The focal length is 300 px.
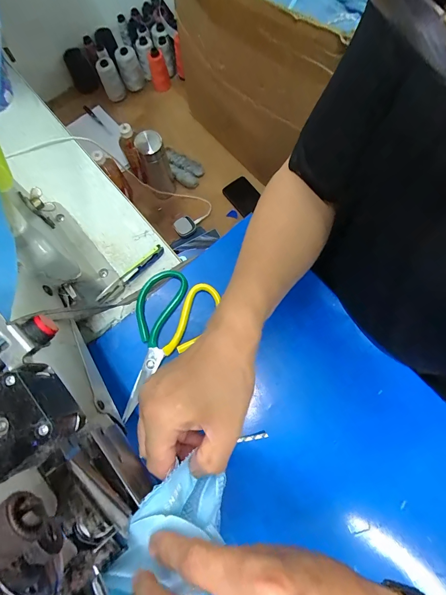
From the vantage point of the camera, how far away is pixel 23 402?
14.8 cm

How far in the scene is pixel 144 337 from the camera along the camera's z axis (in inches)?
15.28

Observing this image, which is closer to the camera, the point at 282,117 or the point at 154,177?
the point at 282,117

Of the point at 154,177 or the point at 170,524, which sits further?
the point at 154,177

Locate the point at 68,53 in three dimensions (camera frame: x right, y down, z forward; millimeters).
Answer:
(-414, -652, 810)

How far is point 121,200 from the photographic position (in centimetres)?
47.5

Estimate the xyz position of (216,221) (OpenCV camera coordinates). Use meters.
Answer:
(-0.019, -0.230, 0.918)

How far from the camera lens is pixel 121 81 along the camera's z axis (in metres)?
0.955

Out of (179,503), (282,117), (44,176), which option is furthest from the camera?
(282,117)

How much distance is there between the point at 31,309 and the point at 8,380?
5.07 inches

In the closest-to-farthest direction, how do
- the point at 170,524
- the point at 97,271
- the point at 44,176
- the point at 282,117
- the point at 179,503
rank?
the point at 170,524 < the point at 179,503 < the point at 97,271 < the point at 44,176 < the point at 282,117

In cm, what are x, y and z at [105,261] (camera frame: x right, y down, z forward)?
(-17.3, -5.2, 44.8)

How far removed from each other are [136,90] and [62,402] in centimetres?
115.1

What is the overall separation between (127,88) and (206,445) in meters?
1.143

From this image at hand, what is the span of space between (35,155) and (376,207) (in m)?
0.529

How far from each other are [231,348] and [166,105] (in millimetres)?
1101

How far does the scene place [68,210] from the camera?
0.474m

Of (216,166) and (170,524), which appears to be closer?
(170,524)

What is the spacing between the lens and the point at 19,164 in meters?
0.494

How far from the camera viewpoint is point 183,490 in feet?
0.784

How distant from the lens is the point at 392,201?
0.365 m

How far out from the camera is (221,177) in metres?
0.937

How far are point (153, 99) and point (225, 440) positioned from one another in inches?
45.51
